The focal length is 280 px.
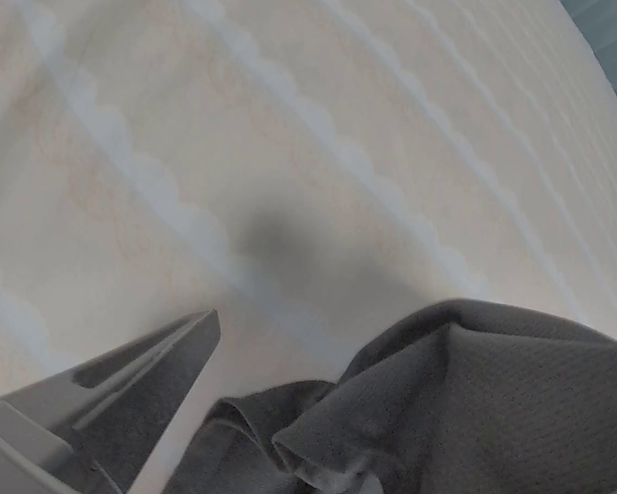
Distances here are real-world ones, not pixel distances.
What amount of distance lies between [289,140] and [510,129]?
0.204 metres

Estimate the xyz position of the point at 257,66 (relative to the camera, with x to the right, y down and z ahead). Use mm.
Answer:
(-28, -87, 121)

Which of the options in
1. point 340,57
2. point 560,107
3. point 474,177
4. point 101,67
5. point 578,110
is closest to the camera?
point 101,67

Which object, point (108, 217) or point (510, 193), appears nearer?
point (108, 217)

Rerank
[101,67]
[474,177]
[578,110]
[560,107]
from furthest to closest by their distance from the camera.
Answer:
1. [578,110]
2. [560,107]
3. [474,177]
4. [101,67]

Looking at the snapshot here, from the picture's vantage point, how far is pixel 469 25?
19.5 cm

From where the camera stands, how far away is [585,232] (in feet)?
0.804

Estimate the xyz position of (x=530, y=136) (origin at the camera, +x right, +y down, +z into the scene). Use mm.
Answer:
(215, -98, 210)

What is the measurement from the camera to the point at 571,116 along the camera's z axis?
0.275 meters

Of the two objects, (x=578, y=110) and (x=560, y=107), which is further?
(x=578, y=110)

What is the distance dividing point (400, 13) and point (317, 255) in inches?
7.48

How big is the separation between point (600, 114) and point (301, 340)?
735mm

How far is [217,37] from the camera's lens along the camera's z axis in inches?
4.49

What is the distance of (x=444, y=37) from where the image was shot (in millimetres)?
176

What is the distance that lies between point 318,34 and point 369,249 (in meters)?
0.125

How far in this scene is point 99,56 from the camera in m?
0.094

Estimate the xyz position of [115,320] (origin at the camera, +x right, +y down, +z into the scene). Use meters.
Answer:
(-0.073, 0.030, 0.100)

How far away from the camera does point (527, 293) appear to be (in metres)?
0.186

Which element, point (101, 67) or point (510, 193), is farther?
point (510, 193)

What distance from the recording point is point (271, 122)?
0.123 m

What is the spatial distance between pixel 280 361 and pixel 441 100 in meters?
0.186

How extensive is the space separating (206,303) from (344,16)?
0.178m

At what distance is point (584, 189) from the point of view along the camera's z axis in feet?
0.848
